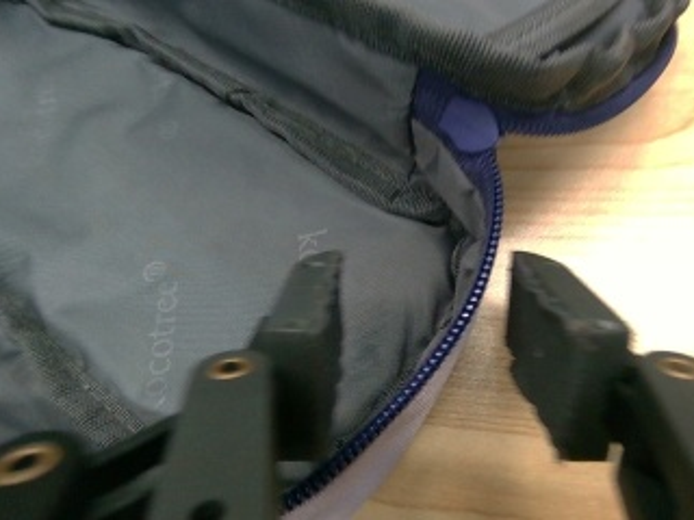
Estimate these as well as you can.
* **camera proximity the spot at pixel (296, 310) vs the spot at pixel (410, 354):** The spot at pixel (296, 310)
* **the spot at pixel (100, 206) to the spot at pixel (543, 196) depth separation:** 3.0 centimetres
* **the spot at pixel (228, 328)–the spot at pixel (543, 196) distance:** 9.1 centimetres
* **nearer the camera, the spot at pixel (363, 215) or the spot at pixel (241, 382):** The spot at pixel (241, 382)
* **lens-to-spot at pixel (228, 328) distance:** 12.0 centimetres
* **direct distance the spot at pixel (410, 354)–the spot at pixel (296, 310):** 3.9 centimetres
